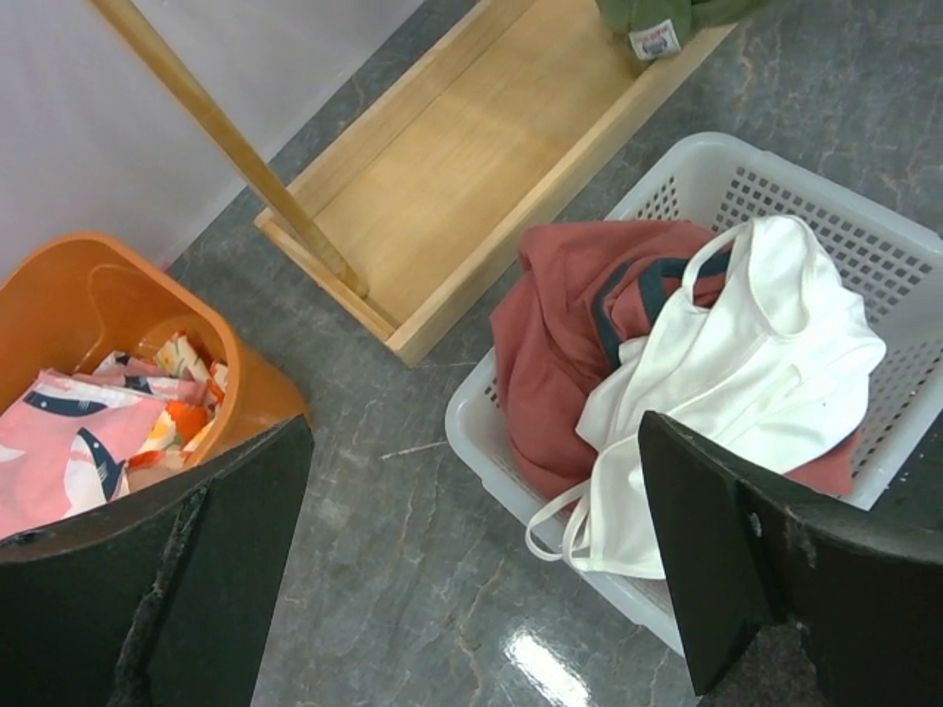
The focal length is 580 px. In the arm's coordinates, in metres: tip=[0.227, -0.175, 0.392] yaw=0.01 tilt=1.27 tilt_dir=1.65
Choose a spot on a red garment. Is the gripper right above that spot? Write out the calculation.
Red garment: pixel (548, 346)
Going straight down, the gripper lands at: (561, 528)
Offset right in the picture: about -0.003 m
Offset up in the picture: about 0.132 m
Picture right, in the arm's axes = (cos(yaw), sin(yaw)) = (cos(0.01), sin(0.01)) = (1.000, 0.010)
Picture up, in the arm's axes = (-sin(yaw), cos(yaw)) = (-0.010, 1.000)
Move = offset right * picture right + offset up * picture up = -0.003 * (1.000, 0.010) + 0.132 * (-0.010, 1.000) = (-0.004, 0.132) m
Target = tip + move = (0.227, -0.175) + (-0.004, 0.132) = (0.223, -0.043) m
Distance to move = sqrt((-0.004)^2 + 0.132^2) = 0.132 m
Lined up (within 0.02 m)? 0.132 >= 0.02, so no
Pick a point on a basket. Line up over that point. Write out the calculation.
Basket: pixel (718, 183)
Going straight down, the gripper lands at: (561, 528)
Offset right in the picture: about 0.150 m
Offset up in the picture: about 0.288 m
Picture right, in the arm's axes = (cos(yaw), sin(yaw)) = (cos(0.01), sin(0.01)) = (1.000, 0.010)
Picture up, in the arm's axes = (-sin(yaw), cos(yaw)) = (-0.010, 1.000)
Move = offset right * picture right + offset up * picture up = 0.150 * (1.000, 0.010) + 0.288 * (-0.010, 1.000) = (0.147, 0.289) m
Target = tip + move = (0.227, -0.175) + (0.147, 0.289) = (0.374, 0.114) m
Distance to move = sqrt(0.147^2 + 0.289^2) = 0.324 m
Lined up to begin with (within 0.02 m)? 0.324 >= 0.02, so no
